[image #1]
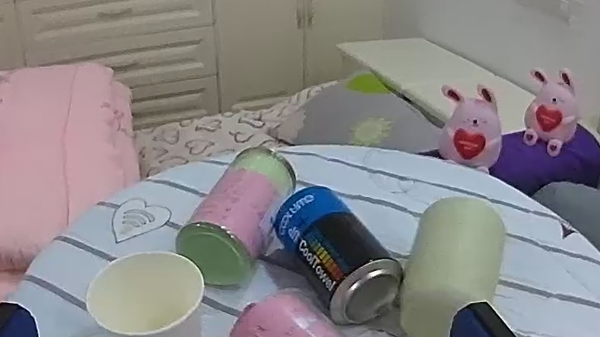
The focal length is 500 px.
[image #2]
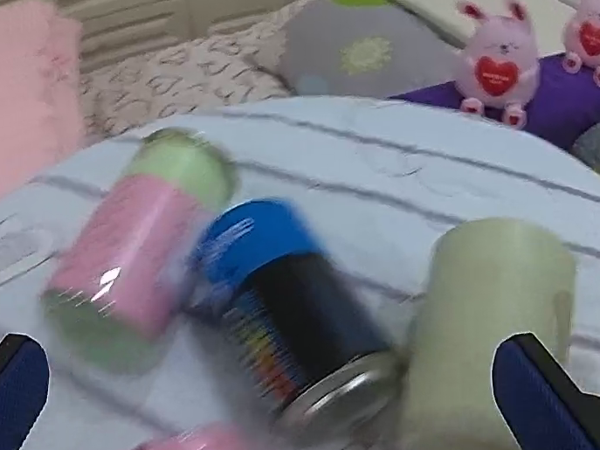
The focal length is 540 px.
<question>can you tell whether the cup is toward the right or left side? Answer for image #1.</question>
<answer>left</answer>
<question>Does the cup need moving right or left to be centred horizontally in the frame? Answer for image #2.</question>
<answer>left</answer>
